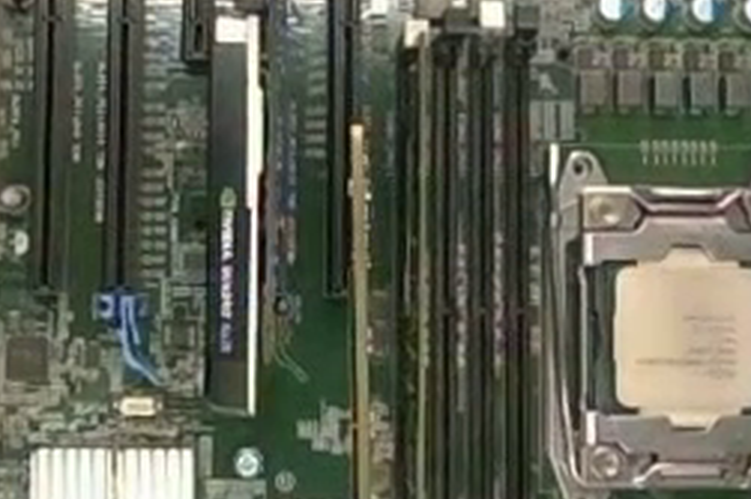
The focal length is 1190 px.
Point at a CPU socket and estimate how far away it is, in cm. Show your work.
Pixel: (680, 291)
Edge pixels: (683, 190), (688, 486)
Apparent size = sqrt((688 - 683)**2 + (486 - 190)**2) = 296 px
Real size ~ 8.1 cm
Depth = focal length * real size / apparent size = 1190 * 8.1 / 296 = 32.6 cm
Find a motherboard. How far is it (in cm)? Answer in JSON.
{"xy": [456, 201], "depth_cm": 33.2}
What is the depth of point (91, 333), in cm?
32.8
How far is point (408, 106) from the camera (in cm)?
33.3
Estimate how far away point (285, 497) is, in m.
0.326
